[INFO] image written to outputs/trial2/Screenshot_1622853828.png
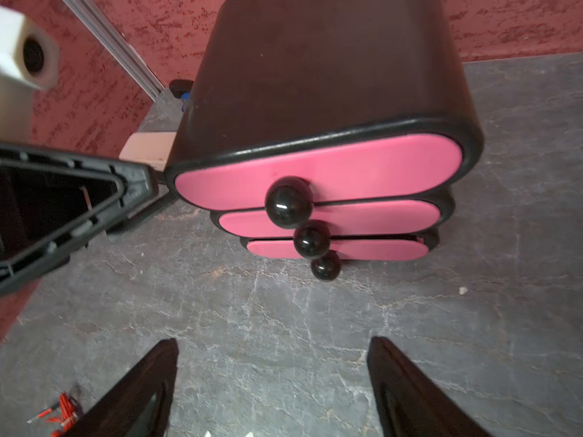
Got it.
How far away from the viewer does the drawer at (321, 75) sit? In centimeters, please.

14.2cm

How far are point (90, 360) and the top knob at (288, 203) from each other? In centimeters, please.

40.1cm

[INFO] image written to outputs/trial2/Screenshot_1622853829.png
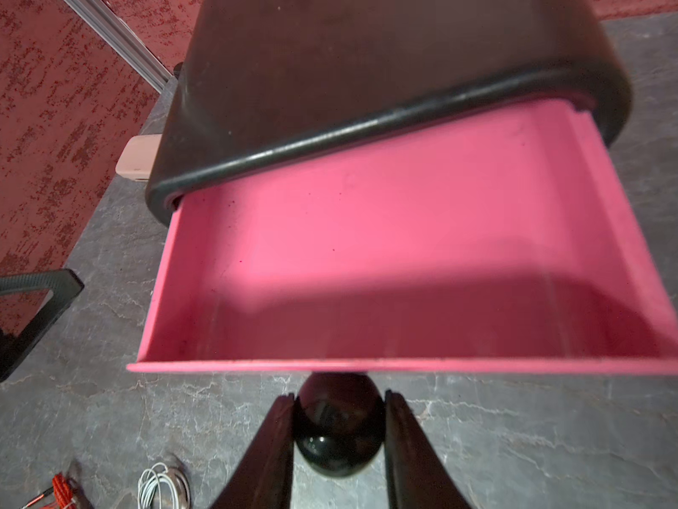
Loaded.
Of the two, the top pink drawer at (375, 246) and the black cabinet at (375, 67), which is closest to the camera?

the black cabinet

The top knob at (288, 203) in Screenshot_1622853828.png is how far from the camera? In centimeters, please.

14.2cm

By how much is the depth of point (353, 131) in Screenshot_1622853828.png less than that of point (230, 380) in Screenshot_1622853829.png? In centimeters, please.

16.5cm

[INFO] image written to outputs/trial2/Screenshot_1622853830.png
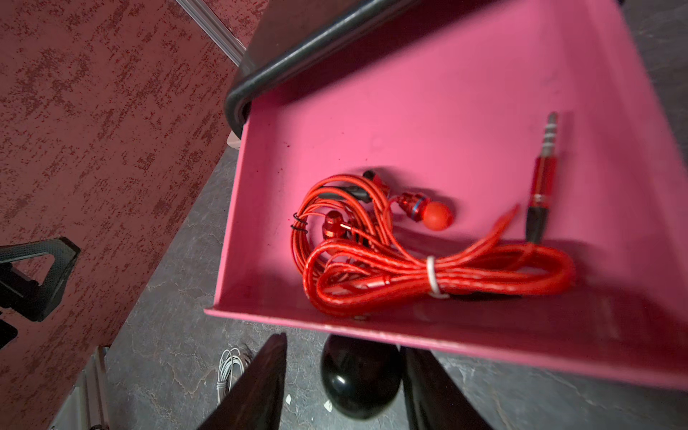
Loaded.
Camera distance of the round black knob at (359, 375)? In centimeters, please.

8.0cm

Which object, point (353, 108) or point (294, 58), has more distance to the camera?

point (353, 108)

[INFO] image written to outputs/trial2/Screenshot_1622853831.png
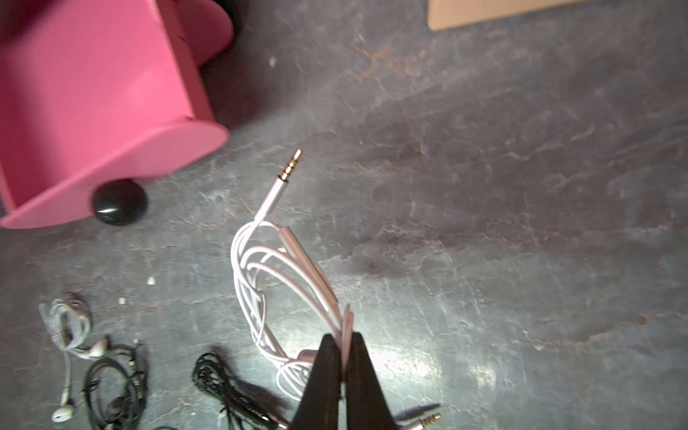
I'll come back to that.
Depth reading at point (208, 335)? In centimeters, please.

23.0cm

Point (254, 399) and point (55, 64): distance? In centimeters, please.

30.1cm

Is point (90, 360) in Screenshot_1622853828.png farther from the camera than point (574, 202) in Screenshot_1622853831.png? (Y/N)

Y

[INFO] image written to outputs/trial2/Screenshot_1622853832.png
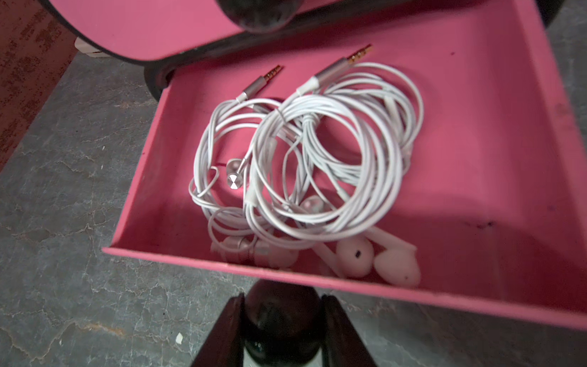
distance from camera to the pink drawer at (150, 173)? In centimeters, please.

14.0cm

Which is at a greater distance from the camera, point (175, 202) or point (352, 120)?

point (175, 202)

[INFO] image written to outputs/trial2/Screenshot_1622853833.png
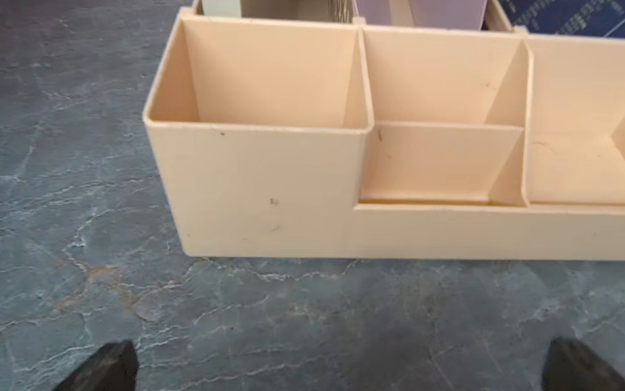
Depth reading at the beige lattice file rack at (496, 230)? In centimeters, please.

21.3cm

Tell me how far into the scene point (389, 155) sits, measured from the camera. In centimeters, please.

21.4cm

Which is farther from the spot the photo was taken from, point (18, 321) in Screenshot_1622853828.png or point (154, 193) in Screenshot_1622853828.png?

point (18, 321) in Screenshot_1622853828.png

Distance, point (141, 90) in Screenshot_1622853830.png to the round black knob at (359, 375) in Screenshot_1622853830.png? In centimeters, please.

68.7cm

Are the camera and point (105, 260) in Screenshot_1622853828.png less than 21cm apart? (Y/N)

N

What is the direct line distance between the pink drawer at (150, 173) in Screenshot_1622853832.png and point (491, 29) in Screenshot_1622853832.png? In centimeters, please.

18.4cm

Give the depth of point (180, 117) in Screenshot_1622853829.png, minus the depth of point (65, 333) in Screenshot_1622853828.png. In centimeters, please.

-23.6cm

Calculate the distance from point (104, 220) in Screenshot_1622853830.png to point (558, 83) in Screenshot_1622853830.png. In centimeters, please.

71.9cm

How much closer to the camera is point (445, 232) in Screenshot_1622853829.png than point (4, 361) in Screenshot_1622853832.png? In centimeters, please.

12.3cm

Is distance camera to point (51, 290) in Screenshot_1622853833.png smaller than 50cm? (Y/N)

Y

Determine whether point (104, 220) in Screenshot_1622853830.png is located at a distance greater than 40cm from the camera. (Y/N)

Y

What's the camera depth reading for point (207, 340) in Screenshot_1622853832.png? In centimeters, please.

7.1cm

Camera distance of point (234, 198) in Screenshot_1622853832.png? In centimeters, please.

14.4cm

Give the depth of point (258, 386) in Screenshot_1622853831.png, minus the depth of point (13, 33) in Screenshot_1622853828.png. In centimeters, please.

9.4cm

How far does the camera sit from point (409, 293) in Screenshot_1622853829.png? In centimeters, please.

12.1cm

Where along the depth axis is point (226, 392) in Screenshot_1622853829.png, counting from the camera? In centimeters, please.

28.4cm

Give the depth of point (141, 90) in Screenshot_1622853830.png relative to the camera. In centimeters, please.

52.5cm

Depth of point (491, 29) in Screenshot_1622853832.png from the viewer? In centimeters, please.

10.6cm

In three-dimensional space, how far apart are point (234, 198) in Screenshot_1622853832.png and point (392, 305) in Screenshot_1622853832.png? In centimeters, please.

12.1cm

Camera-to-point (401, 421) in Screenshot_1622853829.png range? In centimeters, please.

8.1cm

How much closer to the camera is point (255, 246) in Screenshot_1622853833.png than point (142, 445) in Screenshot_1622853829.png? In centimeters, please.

7.8cm

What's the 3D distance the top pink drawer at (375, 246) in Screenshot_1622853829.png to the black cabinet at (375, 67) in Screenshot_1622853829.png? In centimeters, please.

6.6cm

